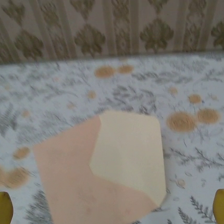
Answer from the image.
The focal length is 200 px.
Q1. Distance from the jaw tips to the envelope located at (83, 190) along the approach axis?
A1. Estimated 12.0 centimeters.

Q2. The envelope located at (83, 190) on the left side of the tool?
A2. Yes.

